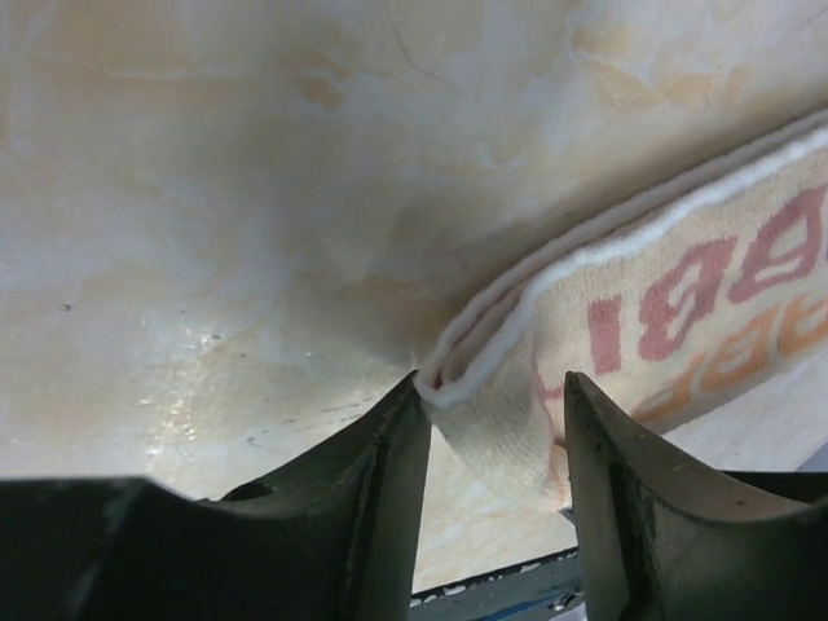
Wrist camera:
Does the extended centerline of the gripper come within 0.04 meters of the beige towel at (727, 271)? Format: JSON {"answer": false}
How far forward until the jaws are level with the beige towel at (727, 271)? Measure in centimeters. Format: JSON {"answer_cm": 4.3}
